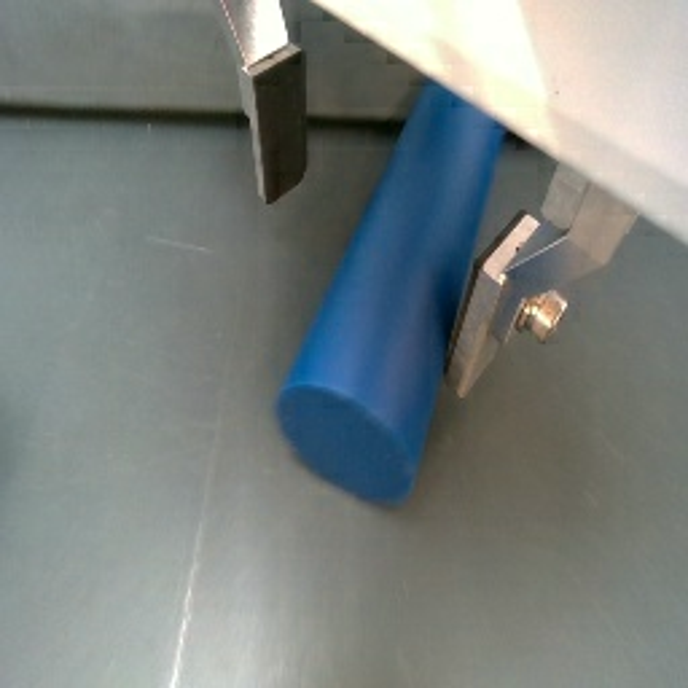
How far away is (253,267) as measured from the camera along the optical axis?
0.570 feet

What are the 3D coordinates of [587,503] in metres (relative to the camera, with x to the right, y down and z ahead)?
(0.077, 0.036, 0.128)

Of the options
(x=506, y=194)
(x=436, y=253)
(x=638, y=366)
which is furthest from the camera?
(x=506, y=194)

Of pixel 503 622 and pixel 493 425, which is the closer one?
pixel 503 622

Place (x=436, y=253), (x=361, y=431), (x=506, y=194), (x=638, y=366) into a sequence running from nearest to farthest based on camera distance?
(x=361, y=431), (x=436, y=253), (x=638, y=366), (x=506, y=194)

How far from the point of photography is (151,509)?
126mm

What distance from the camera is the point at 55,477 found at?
130 mm

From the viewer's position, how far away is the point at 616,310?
166 mm

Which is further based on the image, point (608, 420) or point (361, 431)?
point (608, 420)

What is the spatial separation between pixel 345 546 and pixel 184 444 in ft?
0.19

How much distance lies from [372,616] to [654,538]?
0.09 meters

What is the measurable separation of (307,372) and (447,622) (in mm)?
63

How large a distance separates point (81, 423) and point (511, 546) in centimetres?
13.9

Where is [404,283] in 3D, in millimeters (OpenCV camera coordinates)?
(19, -13, 117)

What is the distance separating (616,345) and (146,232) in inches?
7.64

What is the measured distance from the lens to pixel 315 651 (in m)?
0.11

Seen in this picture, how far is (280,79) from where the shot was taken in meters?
0.14

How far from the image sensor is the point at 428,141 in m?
0.15

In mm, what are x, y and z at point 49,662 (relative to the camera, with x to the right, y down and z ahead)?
(-73, 60, 106)

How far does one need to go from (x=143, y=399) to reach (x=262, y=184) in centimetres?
7.5

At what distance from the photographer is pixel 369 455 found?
109 mm

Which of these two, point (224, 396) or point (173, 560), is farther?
point (224, 396)

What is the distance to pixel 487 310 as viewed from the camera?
4.30 inches
